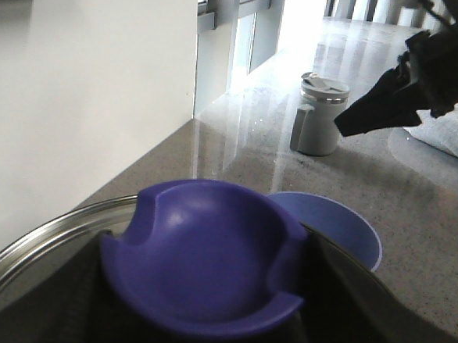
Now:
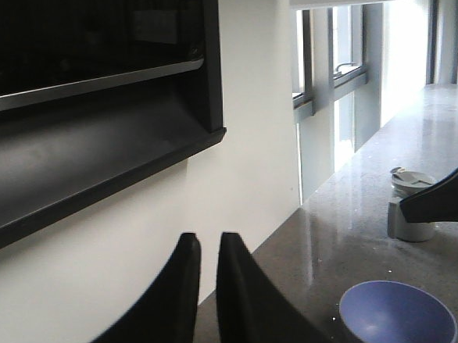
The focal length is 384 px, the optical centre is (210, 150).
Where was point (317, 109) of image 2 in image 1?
[219, 23]
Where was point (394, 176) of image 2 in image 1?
[305, 81]
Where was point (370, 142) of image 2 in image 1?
[271, 60]
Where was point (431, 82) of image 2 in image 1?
[329, 15]
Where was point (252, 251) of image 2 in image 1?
[131, 162]
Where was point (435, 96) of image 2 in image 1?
[332, 27]
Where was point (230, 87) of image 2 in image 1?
out of view
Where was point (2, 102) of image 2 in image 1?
out of view
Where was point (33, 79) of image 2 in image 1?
out of view
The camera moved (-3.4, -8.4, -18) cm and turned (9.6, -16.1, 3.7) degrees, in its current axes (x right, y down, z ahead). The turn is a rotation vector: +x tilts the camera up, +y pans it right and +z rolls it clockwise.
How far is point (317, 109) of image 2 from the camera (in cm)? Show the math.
In image 1: (219, 23)
Lens distortion: small
With the camera's turn undone = (219, 23) rotated by (-9.6, 16.1, -3.7) degrees = (322, 84)
Disparity in y = 84 - 109 = -25 px
Pixels from centre = 84 - 150 = -66 px
Depth = (focal length · move down - pixels from centre · move ahead) / disparity = (384 · (-8.4) - (-66) · (-18)) / (-25) = (-3225.6 - 1188) / (-25) = -4413.6 / (-25) = 176.5 cm
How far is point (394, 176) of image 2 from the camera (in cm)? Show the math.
In image 1: (305, 81)
Lens distortion: small
With the camera's turn undone = (305, 81) rotated by (-9.6, 16.1, -3.7) degrees = (425, 132)
Disparity in y = 132 - 176 = -44 px
Pixels from centre = 132 - 150 = -18 px
Depth = (focal length · move down - pixels from centre · move ahead) / disparity = (384 · (-8.4) - (-18) · (-18)) / (-44) = (-3225.6 - 324) / (-44) = -3549.6 / (-44) = 80.7 cm
